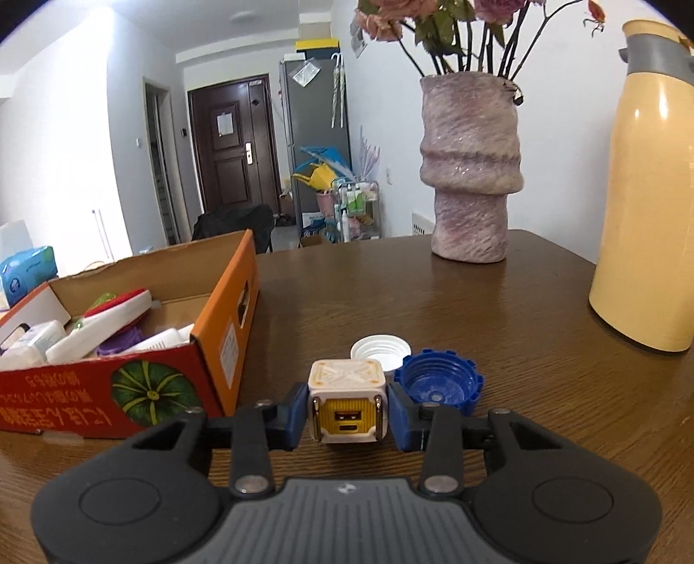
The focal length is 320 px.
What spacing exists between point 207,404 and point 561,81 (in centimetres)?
70.8

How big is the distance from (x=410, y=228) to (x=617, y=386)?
1.343 m

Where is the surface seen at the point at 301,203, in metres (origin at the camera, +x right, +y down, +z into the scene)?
(-0.430, -0.989, 2.775)

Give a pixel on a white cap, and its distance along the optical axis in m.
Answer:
(381, 349), 0.221 m

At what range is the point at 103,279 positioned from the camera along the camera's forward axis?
323 mm

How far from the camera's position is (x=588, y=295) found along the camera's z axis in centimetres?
29.2

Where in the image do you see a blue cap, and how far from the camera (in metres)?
(440,383), 0.183 metres

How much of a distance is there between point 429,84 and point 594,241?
1.271 feet

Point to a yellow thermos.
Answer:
[648, 208]

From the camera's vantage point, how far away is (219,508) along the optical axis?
0.155 feet

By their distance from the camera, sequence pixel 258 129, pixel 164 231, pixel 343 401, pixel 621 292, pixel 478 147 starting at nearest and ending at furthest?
1. pixel 343 401
2. pixel 621 292
3. pixel 478 147
4. pixel 164 231
5. pixel 258 129

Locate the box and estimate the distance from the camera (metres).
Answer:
(216, 347), 0.171 metres

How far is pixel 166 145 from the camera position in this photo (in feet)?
10.108

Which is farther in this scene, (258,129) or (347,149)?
(258,129)

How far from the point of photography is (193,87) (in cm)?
326.0

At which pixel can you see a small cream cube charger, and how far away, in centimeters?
(345, 401), 12.4 centimeters

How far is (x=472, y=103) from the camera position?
28.2cm

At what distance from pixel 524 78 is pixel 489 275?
1.696 ft

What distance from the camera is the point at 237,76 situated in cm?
331.9

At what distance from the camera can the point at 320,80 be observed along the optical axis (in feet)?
7.384

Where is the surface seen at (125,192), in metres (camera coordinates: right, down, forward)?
(-1.896, -1.020, 2.114)

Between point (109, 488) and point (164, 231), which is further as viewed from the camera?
point (164, 231)

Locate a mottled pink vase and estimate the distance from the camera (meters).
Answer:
(470, 169), 0.320 meters
